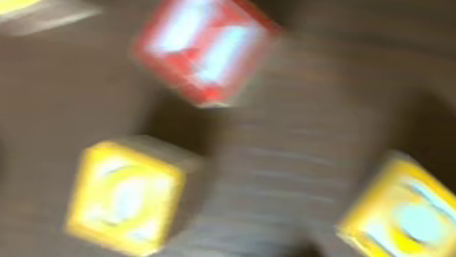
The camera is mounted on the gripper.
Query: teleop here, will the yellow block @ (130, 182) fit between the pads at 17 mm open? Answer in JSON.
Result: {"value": false}
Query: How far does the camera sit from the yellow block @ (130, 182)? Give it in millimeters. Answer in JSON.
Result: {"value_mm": 162}
